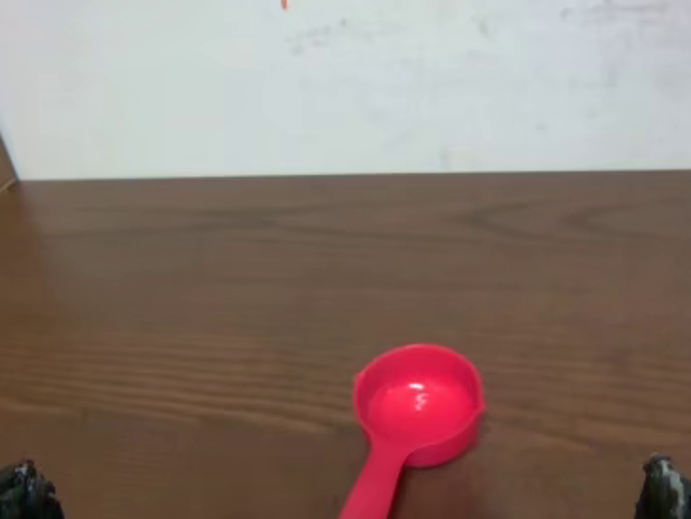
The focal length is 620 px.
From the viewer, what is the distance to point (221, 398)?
0.357m

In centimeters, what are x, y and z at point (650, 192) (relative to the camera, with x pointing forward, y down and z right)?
(52.9, -5.7, 26.2)

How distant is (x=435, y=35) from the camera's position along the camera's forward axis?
551 millimetres

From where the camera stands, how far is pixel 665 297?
399mm

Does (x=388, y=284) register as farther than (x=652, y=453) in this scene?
Yes

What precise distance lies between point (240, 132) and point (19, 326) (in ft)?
0.947

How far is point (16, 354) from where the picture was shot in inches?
16.42

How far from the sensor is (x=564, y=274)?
43.4 cm

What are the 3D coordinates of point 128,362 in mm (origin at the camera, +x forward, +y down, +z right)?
(398, 67, -141)

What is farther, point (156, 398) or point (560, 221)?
point (560, 221)

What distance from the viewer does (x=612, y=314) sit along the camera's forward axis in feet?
1.275

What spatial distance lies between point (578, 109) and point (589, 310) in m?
0.237

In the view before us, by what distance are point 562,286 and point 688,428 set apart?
0.139 meters

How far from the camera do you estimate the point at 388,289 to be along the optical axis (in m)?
0.440

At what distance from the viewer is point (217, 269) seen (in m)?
0.492

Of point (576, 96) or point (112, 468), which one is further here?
point (576, 96)

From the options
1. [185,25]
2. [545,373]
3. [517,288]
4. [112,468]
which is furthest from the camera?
[185,25]

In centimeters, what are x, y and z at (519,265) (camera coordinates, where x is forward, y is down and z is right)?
(45.2, 0.5, 12.8)

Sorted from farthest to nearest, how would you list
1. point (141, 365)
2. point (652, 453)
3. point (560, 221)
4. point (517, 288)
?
point (560, 221)
point (517, 288)
point (141, 365)
point (652, 453)

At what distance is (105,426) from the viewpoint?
0.346m

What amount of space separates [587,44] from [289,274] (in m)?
0.320

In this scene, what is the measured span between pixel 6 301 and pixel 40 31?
0.300 meters

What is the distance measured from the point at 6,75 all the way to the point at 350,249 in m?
0.435
